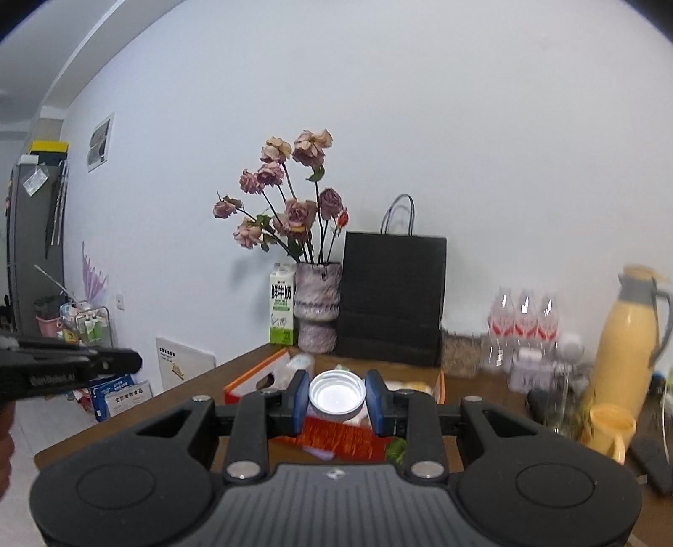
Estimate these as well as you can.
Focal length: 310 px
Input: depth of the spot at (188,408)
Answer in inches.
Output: I'd estimate 3.2 in.
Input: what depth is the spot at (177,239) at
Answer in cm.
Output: That's 116.9 cm.
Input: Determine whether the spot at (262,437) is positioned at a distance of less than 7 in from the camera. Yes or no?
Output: Yes.
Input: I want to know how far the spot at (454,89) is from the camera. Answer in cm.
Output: That's 66.3 cm.
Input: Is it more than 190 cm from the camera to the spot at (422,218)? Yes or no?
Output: No.
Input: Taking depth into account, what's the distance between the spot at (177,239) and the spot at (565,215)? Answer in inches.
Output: Around 53.5 in, point to point.
